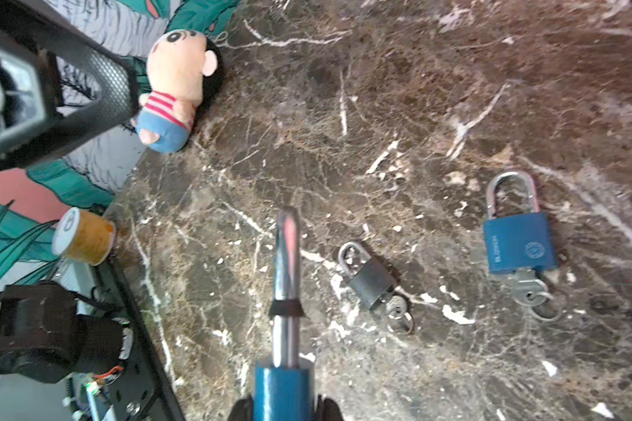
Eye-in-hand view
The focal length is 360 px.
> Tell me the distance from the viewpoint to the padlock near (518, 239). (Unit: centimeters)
23.8 centimeters
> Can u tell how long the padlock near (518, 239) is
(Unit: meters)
0.073 meters
